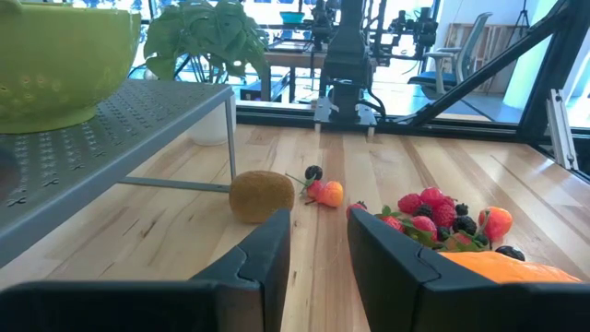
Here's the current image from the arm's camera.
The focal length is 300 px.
Question: What's the distance from the claw tips to the knobbly blackberry seen at (x=464, y=224)?
Answer: 27.1 cm

Question: Left or right of the claw is the red strawberry seen at (x=410, y=202)?
Answer: right

Question: gripper pushed 10 cm where it points... still short of the red strawberry seen at (x=410, y=202)?
Answer: yes

